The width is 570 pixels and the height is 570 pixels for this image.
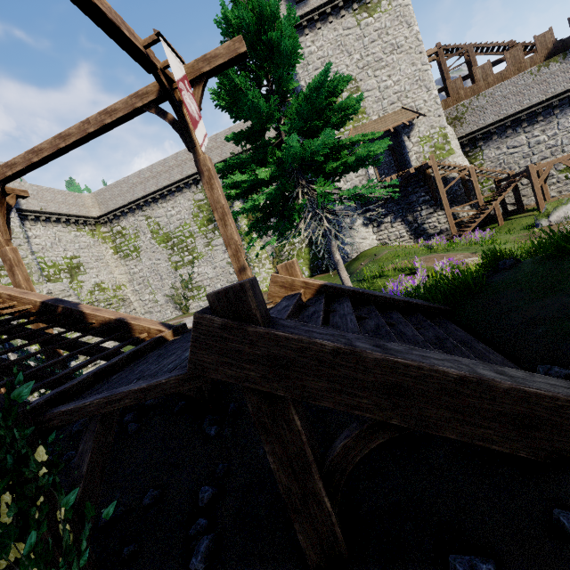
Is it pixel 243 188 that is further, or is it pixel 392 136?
pixel 392 136

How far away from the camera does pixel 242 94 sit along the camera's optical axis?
24.1ft

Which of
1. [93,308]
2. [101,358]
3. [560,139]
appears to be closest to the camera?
[101,358]

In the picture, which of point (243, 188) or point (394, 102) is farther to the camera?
point (394, 102)

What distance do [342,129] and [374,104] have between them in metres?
3.05

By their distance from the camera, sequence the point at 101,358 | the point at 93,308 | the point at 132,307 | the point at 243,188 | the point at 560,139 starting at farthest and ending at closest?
1. the point at 132,307
2. the point at 560,139
3. the point at 243,188
4. the point at 93,308
5. the point at 101,358

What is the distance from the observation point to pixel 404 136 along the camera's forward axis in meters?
22.9

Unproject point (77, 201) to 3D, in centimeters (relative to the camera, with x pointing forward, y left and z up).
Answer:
(2931, 2139, 856)

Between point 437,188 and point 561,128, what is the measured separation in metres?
10.9

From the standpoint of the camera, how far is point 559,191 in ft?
74.9

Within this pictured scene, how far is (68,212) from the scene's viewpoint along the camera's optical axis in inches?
1097

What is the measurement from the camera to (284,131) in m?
8.25

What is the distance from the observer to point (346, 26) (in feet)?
74.1

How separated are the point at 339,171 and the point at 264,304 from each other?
23.3 feet

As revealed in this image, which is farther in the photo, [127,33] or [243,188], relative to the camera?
[243,188]

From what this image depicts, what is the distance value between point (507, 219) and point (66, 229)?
37.9 m

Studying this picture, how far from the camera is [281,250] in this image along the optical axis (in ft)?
94.2

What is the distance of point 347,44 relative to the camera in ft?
74.7

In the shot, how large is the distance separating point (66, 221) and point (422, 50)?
114 ft

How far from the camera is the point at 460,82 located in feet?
78.2

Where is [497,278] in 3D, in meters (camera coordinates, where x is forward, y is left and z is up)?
(4.91, -3.66, 0.12)

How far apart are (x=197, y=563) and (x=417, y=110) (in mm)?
28258

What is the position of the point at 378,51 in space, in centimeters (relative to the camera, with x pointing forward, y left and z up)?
(2250, -735, 1846)
